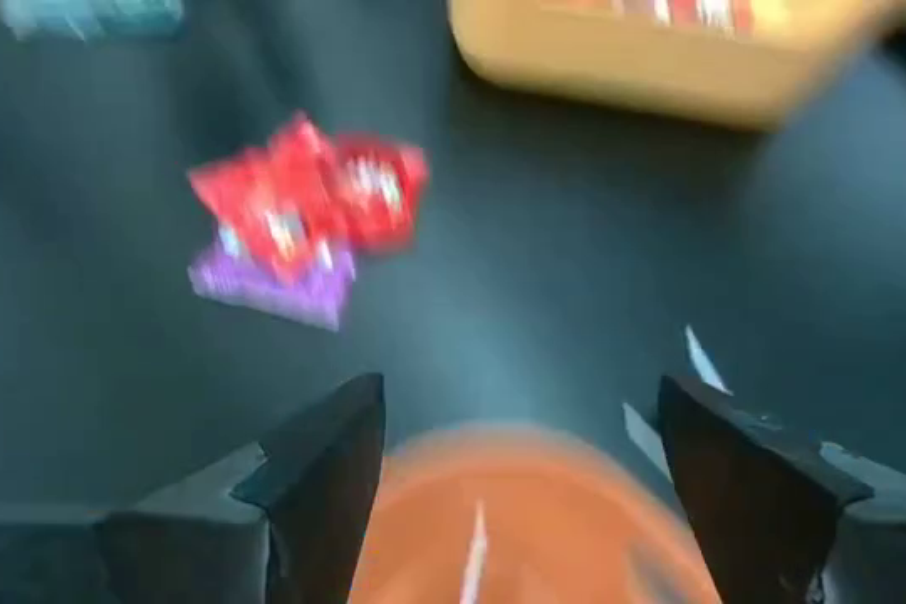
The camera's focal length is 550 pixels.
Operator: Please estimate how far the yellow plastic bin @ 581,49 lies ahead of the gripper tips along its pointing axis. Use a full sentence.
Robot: For the fingertips to be even with the yellow plastic bin @ 581,49, the arm must advance 26.2cm.
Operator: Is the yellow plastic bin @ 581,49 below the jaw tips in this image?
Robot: No.
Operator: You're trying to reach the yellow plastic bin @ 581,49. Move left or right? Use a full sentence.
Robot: In the photo, the yellow plastic bin @ 581,49 is found to the right of the gripper.
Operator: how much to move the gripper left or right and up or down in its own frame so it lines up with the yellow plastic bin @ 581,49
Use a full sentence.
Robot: The sideways and vertical offset from the gripper's axis to the yellow plastic bin @ 581,49 is 5.6cm to the right and 8.5cm up.
